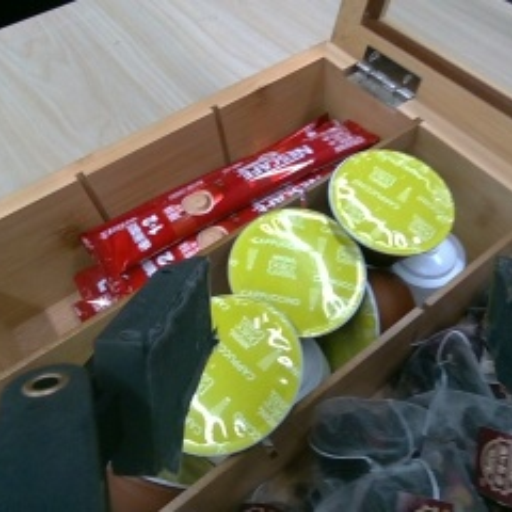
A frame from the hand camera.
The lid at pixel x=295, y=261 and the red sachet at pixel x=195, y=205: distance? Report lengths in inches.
approx. 2.4 in
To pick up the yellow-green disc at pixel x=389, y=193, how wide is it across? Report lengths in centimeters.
approx. 5.2 cm
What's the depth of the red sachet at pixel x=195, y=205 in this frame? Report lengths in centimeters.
approx. 21.1 cm
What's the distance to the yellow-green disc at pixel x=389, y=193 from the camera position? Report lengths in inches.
approx. 7.6 in
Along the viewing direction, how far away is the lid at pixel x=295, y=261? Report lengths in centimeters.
approx. 17.8 cm
